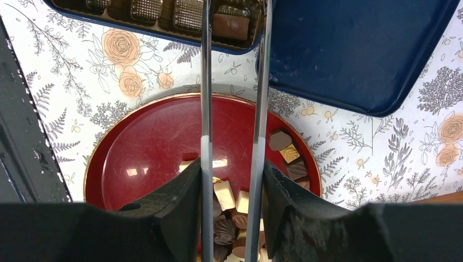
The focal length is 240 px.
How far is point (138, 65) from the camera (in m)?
0.262
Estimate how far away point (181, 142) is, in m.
0.294
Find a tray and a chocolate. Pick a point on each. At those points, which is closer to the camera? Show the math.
Tray: at (352, 46), depth ≈ 26.4 cm
Chocolate: at (230, 27), depth ≈ 23.2 cm
Compare the depths: 23.2 < 26.4
Closer to the camera: chocolate
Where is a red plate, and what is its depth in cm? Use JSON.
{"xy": [142, 150], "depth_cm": 29.5}
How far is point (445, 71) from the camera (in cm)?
28.2
